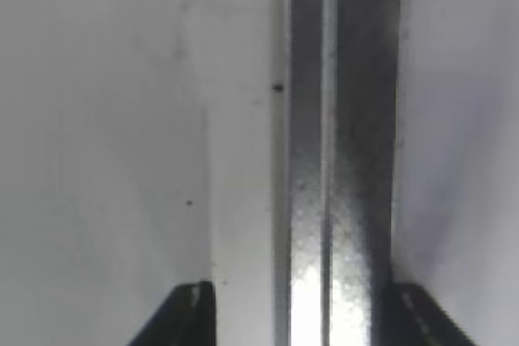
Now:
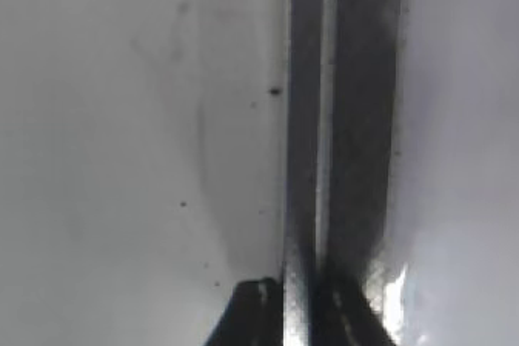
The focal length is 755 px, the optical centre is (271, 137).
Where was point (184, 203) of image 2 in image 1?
[183, 198]
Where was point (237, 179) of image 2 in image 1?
[236, 172]
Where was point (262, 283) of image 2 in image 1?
moved
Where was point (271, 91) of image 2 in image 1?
[274, 87]
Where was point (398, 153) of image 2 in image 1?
[397, 143]
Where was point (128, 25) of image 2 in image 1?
[123, 19]
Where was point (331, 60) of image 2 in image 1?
[328, 50]
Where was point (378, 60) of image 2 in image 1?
[375, 49]
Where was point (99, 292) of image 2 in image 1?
[100, 289]
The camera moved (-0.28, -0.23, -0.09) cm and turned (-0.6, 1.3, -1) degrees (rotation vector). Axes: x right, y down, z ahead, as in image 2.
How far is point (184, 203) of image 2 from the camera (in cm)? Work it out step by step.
In image 1: (183, 198)
Lens distortion: small
With the camera's turn undone = (183, 198) rotated by (0.6, -1.3, 1) degrees = (165, 189)
Disparity in x = 165 - 184 = -19 px
Pixels from centre = 165 - 271 = -106 px
Depth = (focal length * move right - pixels from centre * move ahead) / disparity = (755 * (-0.28) - (-106) * (-0.09)) / (-19) = (-211.4 - 9.54) / (-19) = -220.94 / (-19) = 11.6 cm
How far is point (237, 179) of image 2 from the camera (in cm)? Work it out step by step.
In image 1: (236, 172)
Lens distortion: small
With the camera's turn undone = (236, 172) rotated by (0.6, -1.3, 1) degrees = (218, 163)
Disparity in x = 218 - 237 = -19 px
Pixels from centre = 218 - 271 = -53 px
Depth = (focal length * move right - pixels from centre * move ahead) / disparity = (755 * (-0.28) - (-53) * (-0.09)) / (-19) = (-211.4 - 4.77) / (-19) = -216.17 / (-19) = 11.4 cm
